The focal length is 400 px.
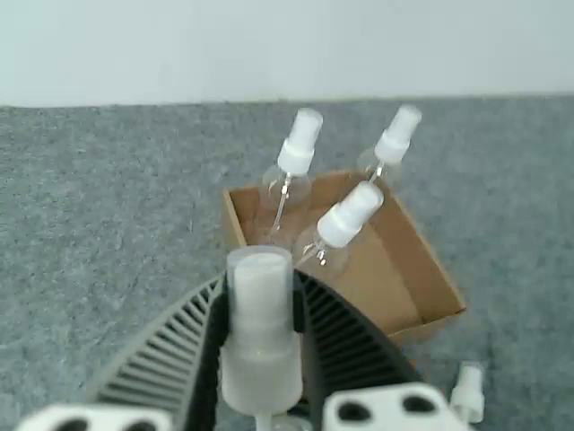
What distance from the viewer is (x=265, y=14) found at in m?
0.385

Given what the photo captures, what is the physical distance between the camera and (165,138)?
0.383 m

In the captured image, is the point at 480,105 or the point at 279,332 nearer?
the point at 279,332

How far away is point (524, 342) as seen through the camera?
1.052ft

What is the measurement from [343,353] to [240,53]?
38.1 cm

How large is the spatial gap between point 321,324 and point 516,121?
0.465 metres

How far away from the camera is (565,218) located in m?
0.390

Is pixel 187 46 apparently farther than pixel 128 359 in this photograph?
Yes

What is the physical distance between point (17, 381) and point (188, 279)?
12.5 cm

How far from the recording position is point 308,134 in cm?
25.5

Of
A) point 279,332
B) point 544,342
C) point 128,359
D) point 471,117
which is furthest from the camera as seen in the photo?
point 471,117

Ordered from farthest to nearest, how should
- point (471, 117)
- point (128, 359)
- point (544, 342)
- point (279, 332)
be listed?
1. point (471, 117)
2. point (544, 342)
3. point (279, 332)
4. point (128, 359)

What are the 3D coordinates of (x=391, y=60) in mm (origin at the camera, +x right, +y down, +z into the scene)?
(120, -180, 462)

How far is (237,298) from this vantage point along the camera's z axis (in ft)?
0.389

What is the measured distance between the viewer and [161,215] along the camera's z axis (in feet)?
1.111

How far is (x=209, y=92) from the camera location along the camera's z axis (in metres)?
0.431

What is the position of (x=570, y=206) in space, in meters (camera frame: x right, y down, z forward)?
(0.281, -0.013, 0.400)

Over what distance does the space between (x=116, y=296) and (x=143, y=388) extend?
239mm

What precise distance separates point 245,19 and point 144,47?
9.8 cm

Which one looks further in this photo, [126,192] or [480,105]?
[480,105]

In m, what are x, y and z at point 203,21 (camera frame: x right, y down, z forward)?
(-0.077, -0.182, 0.376)

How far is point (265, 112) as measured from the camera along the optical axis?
420 mm
